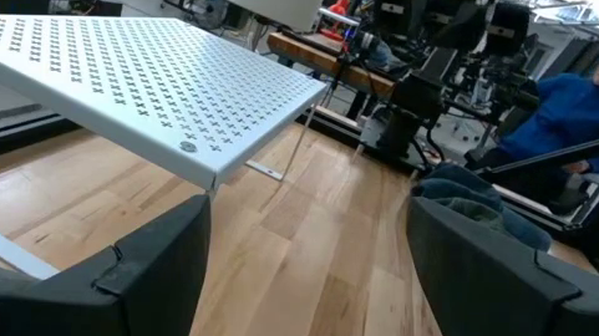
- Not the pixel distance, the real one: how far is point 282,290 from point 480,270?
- 30.4 cm.
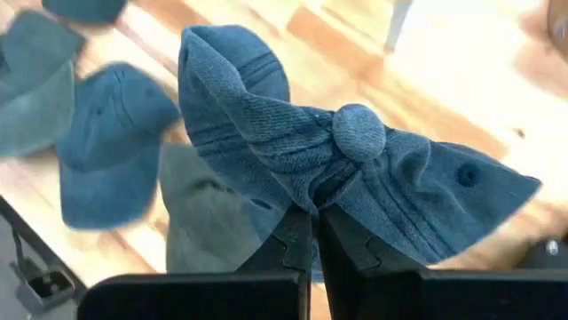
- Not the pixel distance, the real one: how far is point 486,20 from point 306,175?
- 34.0 cm.
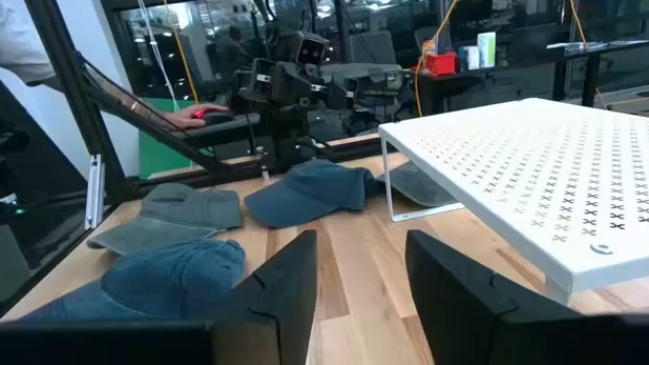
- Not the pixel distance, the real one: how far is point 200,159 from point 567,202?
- 66.7 cm.
